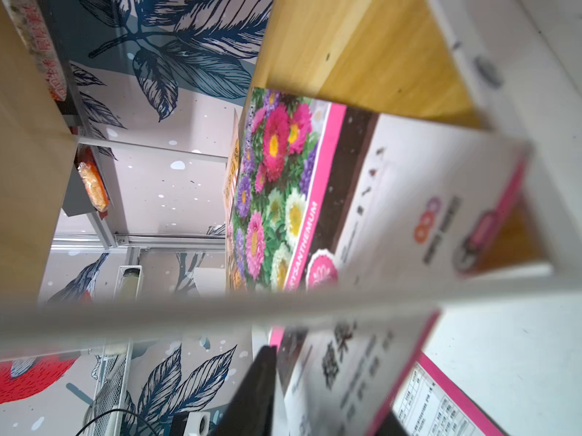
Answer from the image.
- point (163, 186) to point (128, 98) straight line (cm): 23.7
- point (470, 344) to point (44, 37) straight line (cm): 41.0
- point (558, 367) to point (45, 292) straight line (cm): 98.7
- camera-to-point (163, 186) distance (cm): 64.8
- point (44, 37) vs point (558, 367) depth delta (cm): 6.4
